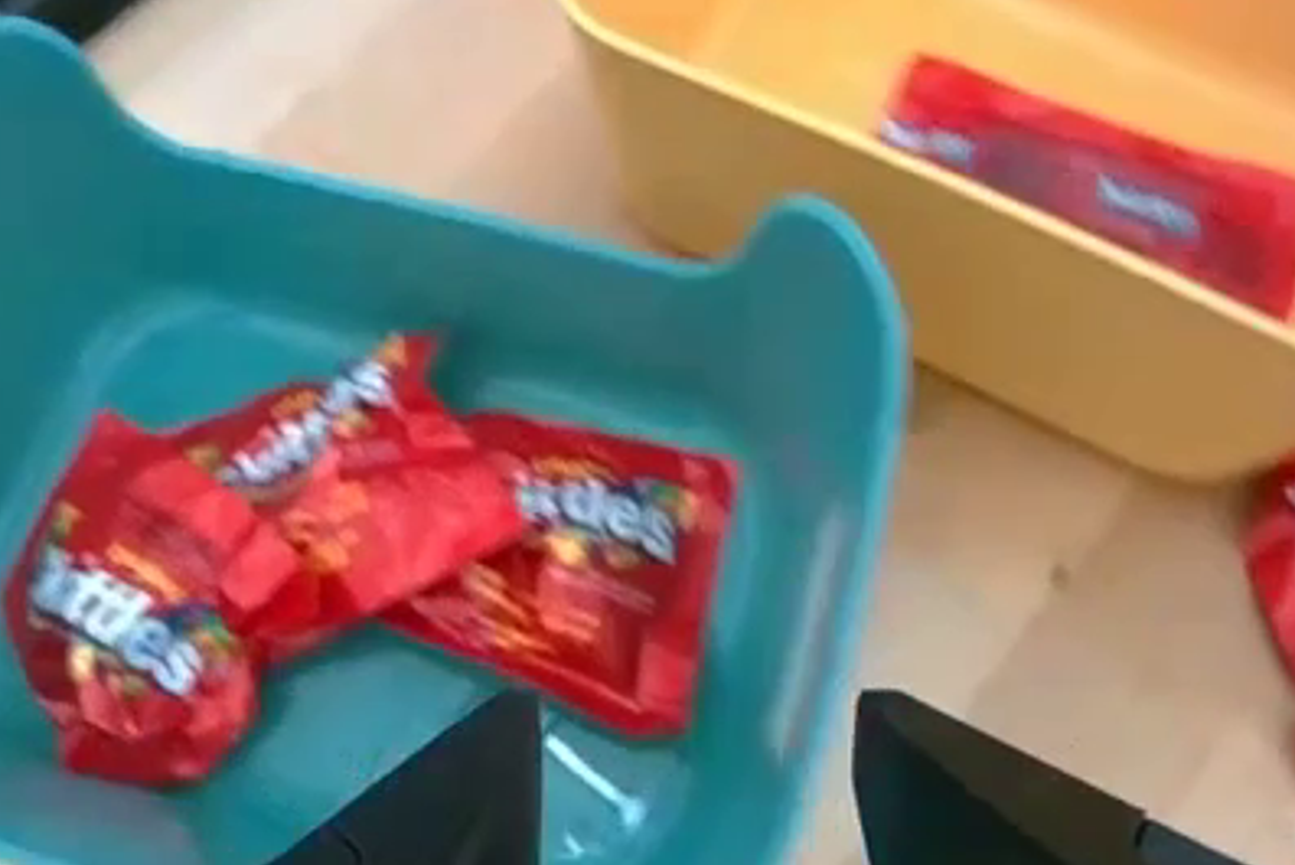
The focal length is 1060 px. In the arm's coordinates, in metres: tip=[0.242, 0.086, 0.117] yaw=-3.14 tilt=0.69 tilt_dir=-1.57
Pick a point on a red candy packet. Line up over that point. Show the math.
Red candy packet: at (1211, 213)
Going straight down, the gripper lands at: (661, 845)
Error right in the image ≈ 0.138 m
Error up in the image ≈ 0.151 m
Image right, in the arm's axes = (cos(yaw), sin(yaw)) = (cos(-3.14), sin(-3.14)) = (-1.000, -0.002)
Image up, in the arm's axes = (-sin(yaw), cos(yaw)) = (0.002, -1.000)
Move = error right · image right + error up · image up = 0.138 · (-1.000, -0.002) + 0.151 · (0.002, -1.000) = (-0.138, -0.151) m
Target = tip + move = (0.242, 0.086) + (-0.138, -0.151) = (0.104, -0.065) m
Length of the move = √((-0.138)² + (-0.151)²) = 0.205 m
Already lined up (within 0.02 m)? 0.205 ≥ 0.02, so no
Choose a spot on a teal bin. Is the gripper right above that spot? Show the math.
Teal bin: at (148, 275)
Going straight down, the gripper lands at: (661, 845)
Error right in the image ≈ -0.126 m
Error up in the image ≈ 0.136 m
Image right, in the arm's axes = (cos(yaw), sin(yaw)) = (cos(-3.14), sin(-3.14)) = (-1.000, -0.002)
Image up, in the arm's axes = (-sin(yaw), cos(yaw)) = (0.002, -1.000)
Move = error right · image right + error up · image up = -0.126 · (-1.000, -0.002) + 0.136 · (0.002, -1.000) = (0.126, -0.136) m
Target = tip + move = (0.242, 0.086) + (0.126, -0.136) = (0.368, -0.050) m
Length of the move = √(0.126² + (-0.136)²) = 0.185 m
Lined up (within 0.02 m)? 0.185 ≥ 0.02, so no
